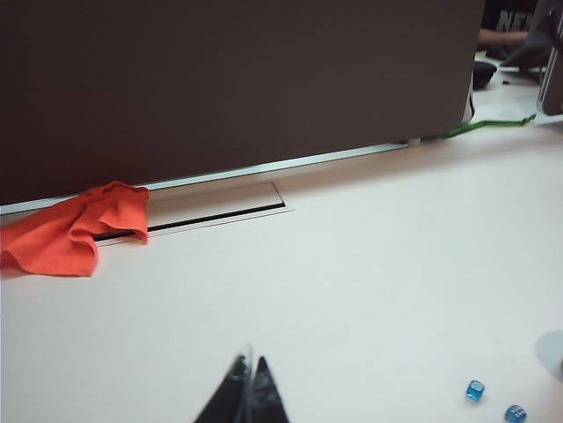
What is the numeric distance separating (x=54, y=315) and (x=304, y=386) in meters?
0.30

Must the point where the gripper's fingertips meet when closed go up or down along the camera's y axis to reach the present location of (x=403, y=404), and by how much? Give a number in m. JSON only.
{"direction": "down", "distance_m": 0.129}

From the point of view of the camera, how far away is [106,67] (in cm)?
57.4

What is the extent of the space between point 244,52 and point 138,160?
247mm

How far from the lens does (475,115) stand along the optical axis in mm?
969

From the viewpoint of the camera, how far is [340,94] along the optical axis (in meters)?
0.71

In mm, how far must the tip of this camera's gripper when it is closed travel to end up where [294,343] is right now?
330

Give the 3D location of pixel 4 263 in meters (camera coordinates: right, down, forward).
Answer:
(-0.378, 0.067, 0.532)

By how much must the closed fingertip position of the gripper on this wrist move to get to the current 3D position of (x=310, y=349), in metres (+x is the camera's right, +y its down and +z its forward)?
(0.031, 0.100, 0.308)

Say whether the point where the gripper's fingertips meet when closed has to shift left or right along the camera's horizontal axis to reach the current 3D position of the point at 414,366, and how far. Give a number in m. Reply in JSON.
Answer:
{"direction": "right", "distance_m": 0.129}

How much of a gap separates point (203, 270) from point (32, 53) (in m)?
0.37

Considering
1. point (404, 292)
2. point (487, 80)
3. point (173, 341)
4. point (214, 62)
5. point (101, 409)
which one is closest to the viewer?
point (101, 409)

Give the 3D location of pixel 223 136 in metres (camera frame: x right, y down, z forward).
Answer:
(-0.111, -0.131, 0.683)

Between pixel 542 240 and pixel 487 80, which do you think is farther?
pixel 487 80

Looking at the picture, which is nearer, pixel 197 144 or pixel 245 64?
pixel 245 64

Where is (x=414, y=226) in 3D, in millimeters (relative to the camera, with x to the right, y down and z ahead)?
(183, 20, 582)

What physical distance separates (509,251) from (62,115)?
2.148 ft

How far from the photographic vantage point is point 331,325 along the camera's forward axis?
1.406 ft

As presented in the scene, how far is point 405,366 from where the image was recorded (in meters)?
0.38

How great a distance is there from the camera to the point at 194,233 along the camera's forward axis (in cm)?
59.1

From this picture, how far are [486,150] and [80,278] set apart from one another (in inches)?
29.49

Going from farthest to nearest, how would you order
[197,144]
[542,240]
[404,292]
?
[197,144], [542,240], [404,292]

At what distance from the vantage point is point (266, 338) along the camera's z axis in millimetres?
416

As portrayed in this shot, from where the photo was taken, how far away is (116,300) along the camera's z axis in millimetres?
476

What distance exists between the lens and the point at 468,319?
0.43 meters

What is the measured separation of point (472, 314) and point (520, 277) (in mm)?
97

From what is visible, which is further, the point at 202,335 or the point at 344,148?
the point at 344,148
